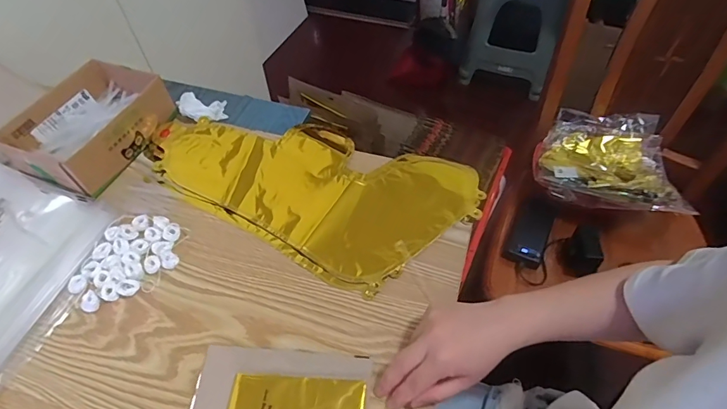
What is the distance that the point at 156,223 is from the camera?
1.716 ft

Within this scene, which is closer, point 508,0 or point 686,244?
point 686,244

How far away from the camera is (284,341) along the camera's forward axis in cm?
43.9

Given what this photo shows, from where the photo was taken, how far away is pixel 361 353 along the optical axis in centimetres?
43.1

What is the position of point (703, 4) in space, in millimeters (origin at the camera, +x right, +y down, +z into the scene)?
(721, -424, 907)

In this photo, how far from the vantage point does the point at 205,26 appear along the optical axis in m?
1.412

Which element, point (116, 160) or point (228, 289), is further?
point (116, 160)

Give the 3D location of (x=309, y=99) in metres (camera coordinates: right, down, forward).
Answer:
(-0.104, -0.206, 0.833)

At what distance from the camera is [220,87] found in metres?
1.580

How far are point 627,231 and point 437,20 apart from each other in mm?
1322

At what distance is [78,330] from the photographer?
45.6cm

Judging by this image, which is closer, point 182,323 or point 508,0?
point 182,323

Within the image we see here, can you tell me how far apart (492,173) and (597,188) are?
0.211m

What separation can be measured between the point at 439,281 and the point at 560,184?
1.784 feet

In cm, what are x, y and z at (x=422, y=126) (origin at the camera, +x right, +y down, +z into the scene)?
(13.8, -18.4, 100.8)

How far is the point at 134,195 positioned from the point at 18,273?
0.149 meters

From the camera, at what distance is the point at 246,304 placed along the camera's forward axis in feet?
1.536

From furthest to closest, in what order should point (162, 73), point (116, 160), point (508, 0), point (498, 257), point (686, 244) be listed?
point (508, 0)
point (162, 73)
point (686, 244)
point (498, 257)
point (116, 160)

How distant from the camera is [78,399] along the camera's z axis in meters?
0.412

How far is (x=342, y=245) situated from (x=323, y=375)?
0.500ft

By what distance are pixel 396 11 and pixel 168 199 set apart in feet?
7.640

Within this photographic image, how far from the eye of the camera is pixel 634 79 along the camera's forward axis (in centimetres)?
109.8

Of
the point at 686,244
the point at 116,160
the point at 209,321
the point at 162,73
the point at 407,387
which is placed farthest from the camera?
the point at 162,73
